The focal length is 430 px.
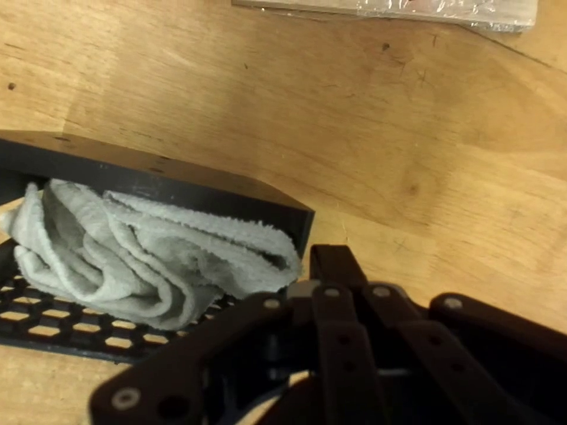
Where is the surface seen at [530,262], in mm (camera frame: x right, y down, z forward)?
(203, 41, 373)

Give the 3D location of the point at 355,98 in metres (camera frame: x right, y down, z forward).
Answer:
(0.051, -0.081, 0.314)

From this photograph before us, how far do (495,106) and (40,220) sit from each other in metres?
0.321

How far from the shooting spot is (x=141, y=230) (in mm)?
201

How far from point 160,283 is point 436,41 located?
0.849ft

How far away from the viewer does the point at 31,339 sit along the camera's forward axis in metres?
0.170

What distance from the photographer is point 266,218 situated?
17.9 centimetres

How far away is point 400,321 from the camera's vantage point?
0.361 ft

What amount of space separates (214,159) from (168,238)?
4.27 inches

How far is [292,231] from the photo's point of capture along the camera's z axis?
182 millimetres

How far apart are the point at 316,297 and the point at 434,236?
0.247 metres

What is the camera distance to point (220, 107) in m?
0.293

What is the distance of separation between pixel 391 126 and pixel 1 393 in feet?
1.104

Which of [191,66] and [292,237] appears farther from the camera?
[191,66]

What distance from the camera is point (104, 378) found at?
1.006 feet

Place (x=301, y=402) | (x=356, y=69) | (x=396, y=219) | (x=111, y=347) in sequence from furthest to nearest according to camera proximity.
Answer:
(x=396, y=219), (x=356, y=69), (x=111, y=347), (x=301, y=402)

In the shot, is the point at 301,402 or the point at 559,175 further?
the point at 559,175

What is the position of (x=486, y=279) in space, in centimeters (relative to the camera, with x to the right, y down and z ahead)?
(16.5, 5.5, 36.6)

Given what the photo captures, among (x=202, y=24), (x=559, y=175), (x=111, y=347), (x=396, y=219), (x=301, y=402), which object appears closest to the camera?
(x=301, y=402)

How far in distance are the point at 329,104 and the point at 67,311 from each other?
21.4cm

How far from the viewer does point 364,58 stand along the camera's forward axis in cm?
31.1

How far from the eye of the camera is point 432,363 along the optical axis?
9.2cm

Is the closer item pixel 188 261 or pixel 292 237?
pixel 292 237
